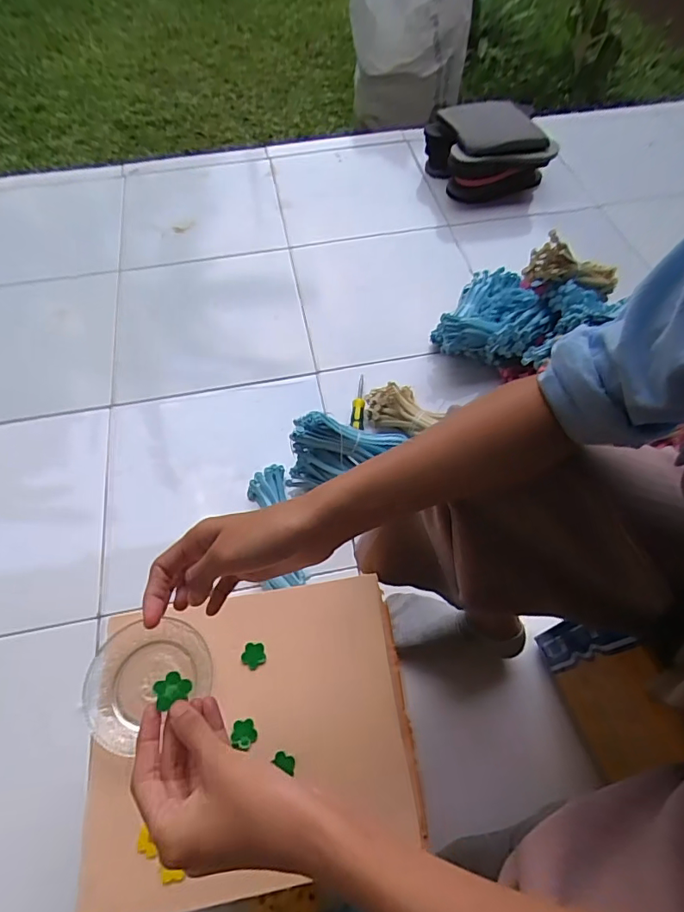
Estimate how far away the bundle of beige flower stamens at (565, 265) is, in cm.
85.5
